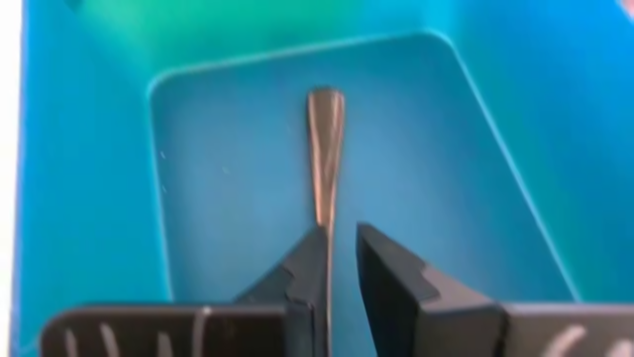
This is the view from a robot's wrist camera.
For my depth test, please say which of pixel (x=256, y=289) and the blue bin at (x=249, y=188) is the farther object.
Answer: blue bin at (x=249, y=188)
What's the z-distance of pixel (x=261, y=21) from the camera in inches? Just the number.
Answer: 6.1
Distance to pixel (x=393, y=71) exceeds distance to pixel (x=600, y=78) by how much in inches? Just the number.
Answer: 2.1
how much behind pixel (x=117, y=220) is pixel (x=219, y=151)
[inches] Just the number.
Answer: 1.8
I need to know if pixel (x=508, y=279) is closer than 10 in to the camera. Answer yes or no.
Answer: yes
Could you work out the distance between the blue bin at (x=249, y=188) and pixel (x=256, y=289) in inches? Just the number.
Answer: 3.4
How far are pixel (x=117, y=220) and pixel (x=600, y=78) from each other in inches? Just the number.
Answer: 7.1
